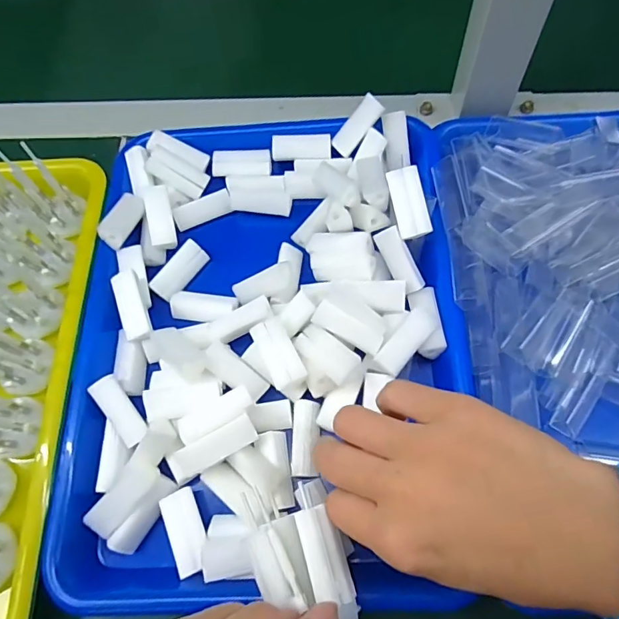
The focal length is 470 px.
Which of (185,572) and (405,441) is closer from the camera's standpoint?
(405,441)

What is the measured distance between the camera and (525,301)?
0.302 metres

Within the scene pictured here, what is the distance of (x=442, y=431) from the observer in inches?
8.02

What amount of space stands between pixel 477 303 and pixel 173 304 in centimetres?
20.9

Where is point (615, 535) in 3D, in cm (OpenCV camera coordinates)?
(11.5, 8.5, 17.1)

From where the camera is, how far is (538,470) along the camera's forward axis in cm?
18.9

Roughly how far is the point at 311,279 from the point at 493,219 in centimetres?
13.5

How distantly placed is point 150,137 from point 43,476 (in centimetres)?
24.8

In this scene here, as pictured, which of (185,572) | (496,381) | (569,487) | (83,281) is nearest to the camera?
(569,487)

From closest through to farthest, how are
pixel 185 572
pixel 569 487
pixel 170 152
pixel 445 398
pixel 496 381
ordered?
pixel 569 487
pixel 445 398
pixel 185 572
pixel 496 381
pixel 170 152

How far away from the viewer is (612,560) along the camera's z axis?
169mm

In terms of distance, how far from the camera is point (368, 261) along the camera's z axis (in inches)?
12.53

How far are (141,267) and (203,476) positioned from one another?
0.154 m

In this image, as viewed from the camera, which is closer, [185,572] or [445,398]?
[445,398]

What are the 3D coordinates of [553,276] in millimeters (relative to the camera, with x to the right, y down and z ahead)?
(157, -21, 297)

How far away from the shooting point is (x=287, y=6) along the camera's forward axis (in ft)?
4.064

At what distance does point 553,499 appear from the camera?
0.182m

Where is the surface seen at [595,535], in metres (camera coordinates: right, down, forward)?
(0.109, 0.086, 0.173)

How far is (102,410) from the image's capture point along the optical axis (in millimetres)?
297

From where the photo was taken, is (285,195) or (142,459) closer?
(142,459)

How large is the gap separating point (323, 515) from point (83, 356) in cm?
18.9

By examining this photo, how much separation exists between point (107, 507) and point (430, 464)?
0.193 metres

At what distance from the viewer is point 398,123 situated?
1.146 feet
